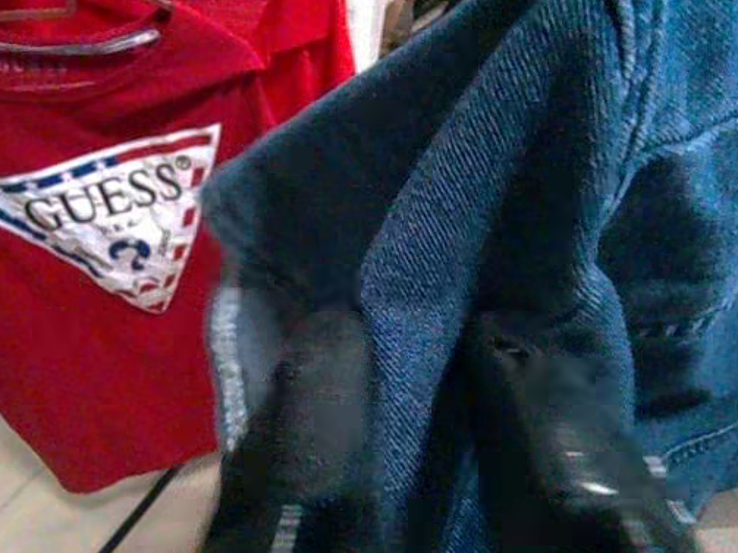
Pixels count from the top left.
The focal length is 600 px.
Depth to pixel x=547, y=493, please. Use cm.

6.0 cm.

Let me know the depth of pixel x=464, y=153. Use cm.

8.5 cm.

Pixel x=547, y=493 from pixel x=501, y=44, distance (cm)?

5.9 cm.

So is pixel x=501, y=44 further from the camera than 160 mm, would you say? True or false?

False.

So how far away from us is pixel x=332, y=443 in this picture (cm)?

6.2 cm.

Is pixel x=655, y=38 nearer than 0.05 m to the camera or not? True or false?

False.

